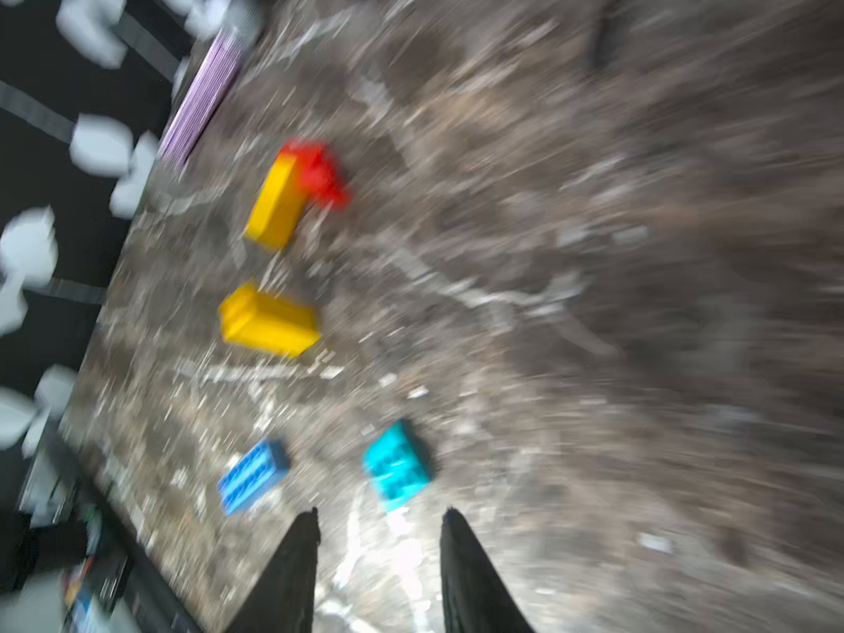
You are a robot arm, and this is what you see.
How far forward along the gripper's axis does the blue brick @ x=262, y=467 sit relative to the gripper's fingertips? around 6.3 inches
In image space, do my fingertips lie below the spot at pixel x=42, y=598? no
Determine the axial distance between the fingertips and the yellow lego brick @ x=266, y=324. around 7.6 inches
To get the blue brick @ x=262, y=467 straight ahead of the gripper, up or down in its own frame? down
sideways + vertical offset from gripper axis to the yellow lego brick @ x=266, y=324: left 3.4 inches and down 1.5 inches
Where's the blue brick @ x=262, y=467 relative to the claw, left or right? left
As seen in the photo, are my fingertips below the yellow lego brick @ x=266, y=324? yes
